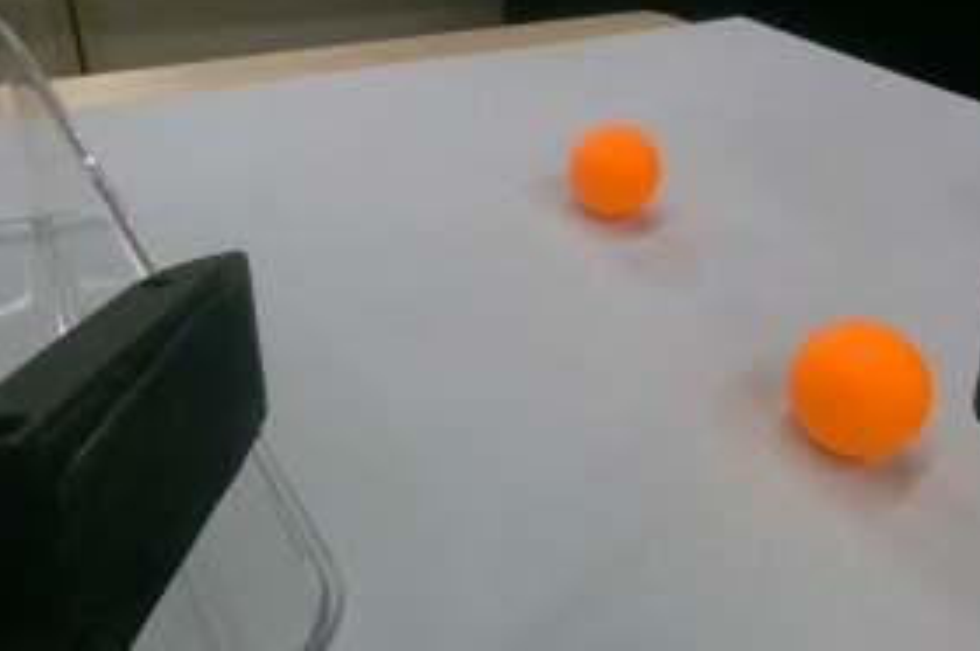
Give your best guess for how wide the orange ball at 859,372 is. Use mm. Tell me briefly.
Measured across, the orange ball at 859,372 comes to 38 mm.
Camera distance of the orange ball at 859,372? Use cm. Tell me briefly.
The z-distance from the camera to the orange ball at 859,372 is 20.9 cm.
